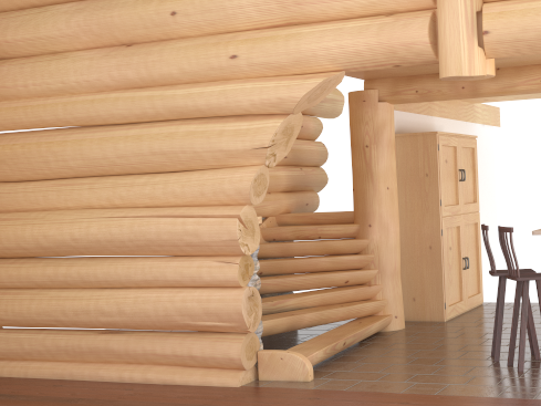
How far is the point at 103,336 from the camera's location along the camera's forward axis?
962 centimetres

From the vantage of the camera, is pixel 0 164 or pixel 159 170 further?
pixel 0 164

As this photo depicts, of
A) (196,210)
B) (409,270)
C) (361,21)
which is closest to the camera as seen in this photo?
(361,21)

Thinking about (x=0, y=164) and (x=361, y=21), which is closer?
(x=361, y=21)

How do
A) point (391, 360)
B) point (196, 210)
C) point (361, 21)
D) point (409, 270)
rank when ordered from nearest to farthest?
point (361, 21) < point (196, 210) < point (391, 360) < point (409, 270)

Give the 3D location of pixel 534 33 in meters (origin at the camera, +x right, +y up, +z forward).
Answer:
(2.07, 1.33, 7.56)

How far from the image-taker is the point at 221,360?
8.93 metres

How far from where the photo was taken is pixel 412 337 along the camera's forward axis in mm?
11098

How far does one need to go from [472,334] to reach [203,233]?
3.83 metres

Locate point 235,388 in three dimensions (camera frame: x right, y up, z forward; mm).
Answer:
(-310, -1652, 8770)

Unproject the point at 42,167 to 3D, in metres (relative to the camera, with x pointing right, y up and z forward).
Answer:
(-2.25, 0.35, 9.93)

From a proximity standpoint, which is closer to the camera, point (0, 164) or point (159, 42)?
point (159, 42)

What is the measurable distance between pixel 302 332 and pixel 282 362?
302 centimetres

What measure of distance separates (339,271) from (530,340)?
109 inches

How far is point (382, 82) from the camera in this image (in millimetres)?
11671

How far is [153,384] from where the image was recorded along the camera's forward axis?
9192mm

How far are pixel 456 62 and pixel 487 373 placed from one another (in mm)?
2917

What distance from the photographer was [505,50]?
774 cm

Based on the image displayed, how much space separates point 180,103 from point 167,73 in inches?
12.1

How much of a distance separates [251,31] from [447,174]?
15.4 feet

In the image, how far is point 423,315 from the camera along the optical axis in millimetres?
12399

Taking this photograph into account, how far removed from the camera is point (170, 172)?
943 centimetres

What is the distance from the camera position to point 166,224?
9.10m
